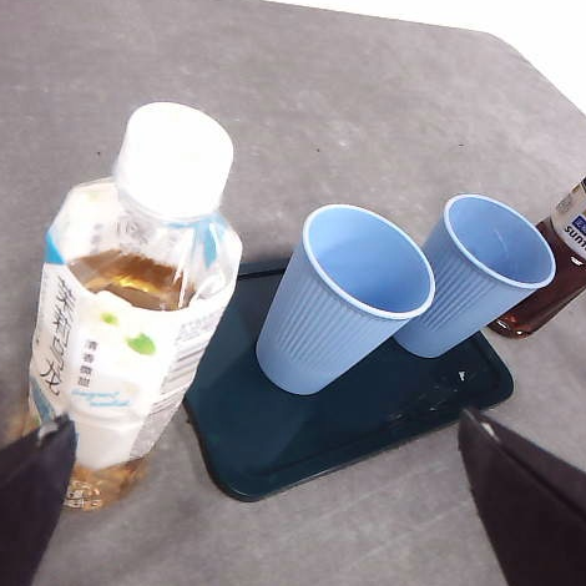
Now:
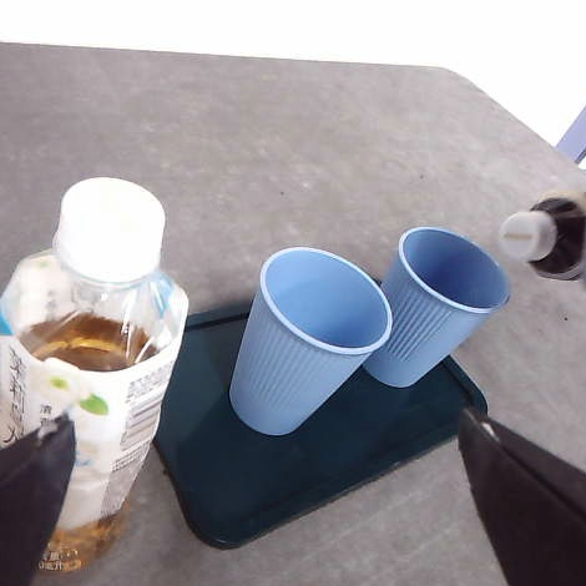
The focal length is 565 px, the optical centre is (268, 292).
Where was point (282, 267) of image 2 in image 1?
[325, 223]
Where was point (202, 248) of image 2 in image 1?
[234, 200]
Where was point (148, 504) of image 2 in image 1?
[171, 450]
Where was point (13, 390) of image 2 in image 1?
[56, 323]
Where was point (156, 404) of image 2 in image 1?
[200, 350]
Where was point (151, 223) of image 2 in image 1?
[218, 157]
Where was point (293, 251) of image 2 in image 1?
[336, 207]
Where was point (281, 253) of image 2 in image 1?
[324, 209]
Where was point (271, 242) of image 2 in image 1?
[304, 200]
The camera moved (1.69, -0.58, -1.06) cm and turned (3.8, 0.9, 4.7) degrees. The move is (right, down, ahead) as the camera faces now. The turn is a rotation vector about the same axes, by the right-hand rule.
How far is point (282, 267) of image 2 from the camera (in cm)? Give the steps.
Same point in image 1: (325, 223)
Lens distortion: small
Corrected for the turn = (325, 223) rotated by (-3.8, -0.9, -4.7) degrees = (311, 257)
Parallax in x = 311 - 282 = 29 px
Pixels from centre = 311 - 268 = 43 px
Depth = (focal length * move right - pixels from centre * move ahead) / parallax = (565 * 1.69 - 43 * (-1.06)) / 29 = (954.85 - (-45.58)) / 29 = 1000.43 / 29 = 34.5 cm
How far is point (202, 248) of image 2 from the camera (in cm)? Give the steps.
Same point in image 1: (234, 200)
Lens distortion: small
Corrected for the turn = (234, 200) rotated by (-3.8, -0.9, -4.7) degrees = (220, 241)
Parallax in x = 220 - 202 = 18 px
Pixels from centre = 220 - 268 = -48 px
Depth = (focal length * move right - pixels from centre * move ahead) / parallax = (565 * 1.69 - (-48) * (-1.06)) / 18 = (954.85 - 50.88) / 18 = 903.97 / 18 = 50.2 cm
